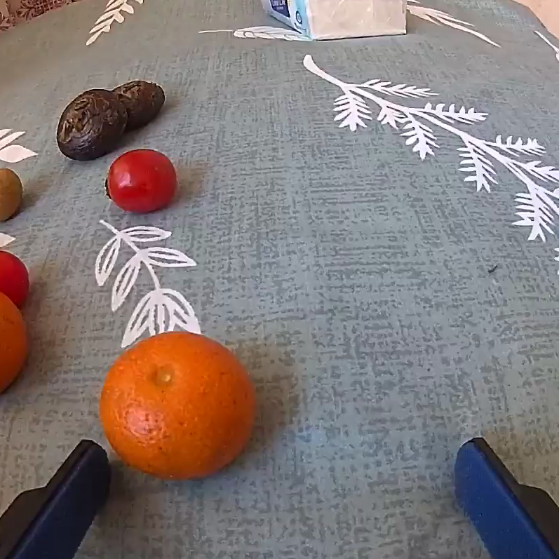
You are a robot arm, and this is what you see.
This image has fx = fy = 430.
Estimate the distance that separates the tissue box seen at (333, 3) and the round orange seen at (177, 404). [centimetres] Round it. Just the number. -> 33
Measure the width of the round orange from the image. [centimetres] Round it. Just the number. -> 4
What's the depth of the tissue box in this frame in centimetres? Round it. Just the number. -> 27
